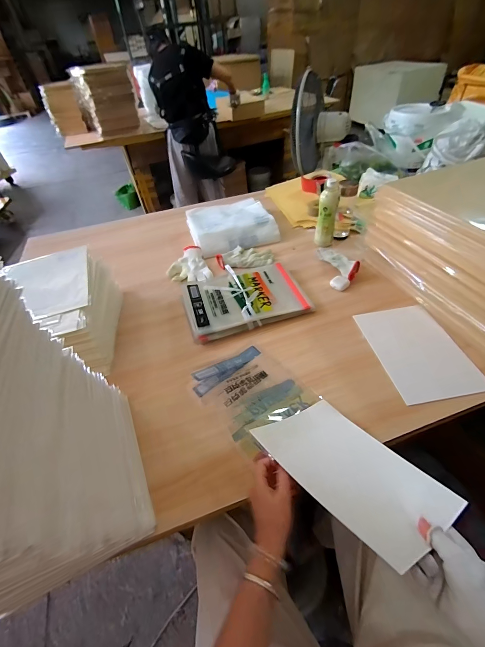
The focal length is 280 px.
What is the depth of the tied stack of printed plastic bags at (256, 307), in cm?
82.2
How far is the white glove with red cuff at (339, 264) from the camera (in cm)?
91.7
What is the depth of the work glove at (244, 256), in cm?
97.9
